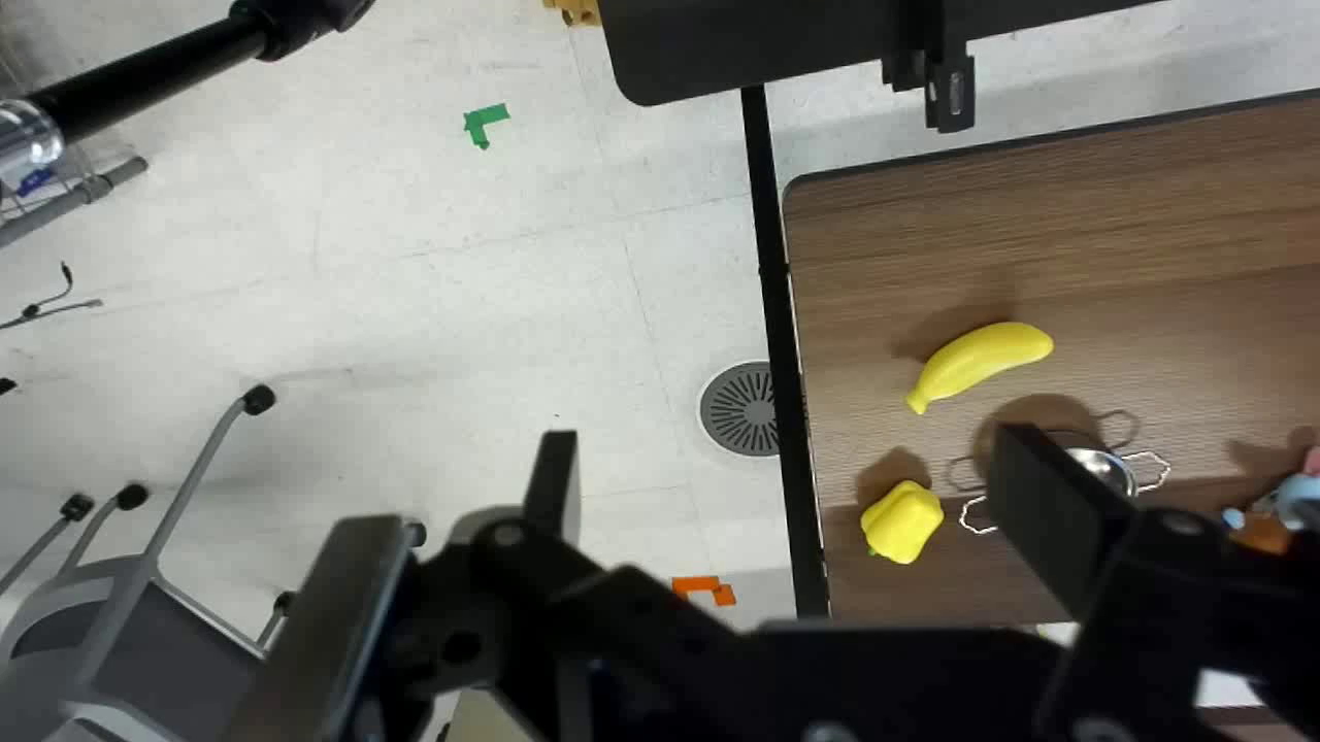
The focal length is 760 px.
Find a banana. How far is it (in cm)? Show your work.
Position in the image: (1001, 346)
Edges: (962, 335), (983, 380)
Size in pixels = sqrt((983 - 962)^2 + (380 - 335)^2) = 50 px
Physical size: about 3.5 cm
Distance from the camera = focal length * physical size / size in pixels = 760 * 3.5 / 50 = 53.2 cm
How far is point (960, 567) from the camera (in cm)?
67.5
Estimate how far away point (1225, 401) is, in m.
0.547
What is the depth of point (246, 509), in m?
1.839
